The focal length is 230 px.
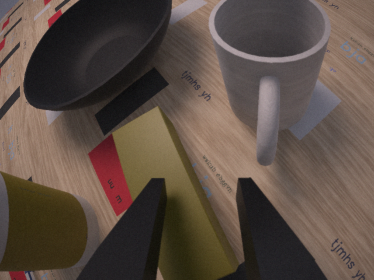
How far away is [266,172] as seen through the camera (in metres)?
0.152

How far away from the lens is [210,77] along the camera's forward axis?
7.64 inches

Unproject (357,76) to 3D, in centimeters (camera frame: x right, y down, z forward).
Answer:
(14.5, -5.5, 15.4)

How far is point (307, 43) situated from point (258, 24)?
0.036m

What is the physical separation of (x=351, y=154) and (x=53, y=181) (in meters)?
0.265

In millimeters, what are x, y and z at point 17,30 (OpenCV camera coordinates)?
(-435, -276, 431)

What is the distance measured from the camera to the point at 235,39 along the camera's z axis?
5.82 inches

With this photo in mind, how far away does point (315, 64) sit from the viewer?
0.098m

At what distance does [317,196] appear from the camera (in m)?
0.135

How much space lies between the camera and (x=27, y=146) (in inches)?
9.41

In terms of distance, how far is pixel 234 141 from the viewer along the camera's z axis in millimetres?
167

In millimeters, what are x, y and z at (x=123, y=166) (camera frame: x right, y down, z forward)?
(-42, 18, 150)

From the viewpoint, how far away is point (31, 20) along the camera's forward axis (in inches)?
16.44

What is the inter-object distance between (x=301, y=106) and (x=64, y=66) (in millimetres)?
255

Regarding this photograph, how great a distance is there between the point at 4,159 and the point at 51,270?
0.576ft

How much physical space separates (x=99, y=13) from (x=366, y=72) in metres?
0.300

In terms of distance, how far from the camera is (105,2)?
9.42 inches

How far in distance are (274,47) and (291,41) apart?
0.017 meters
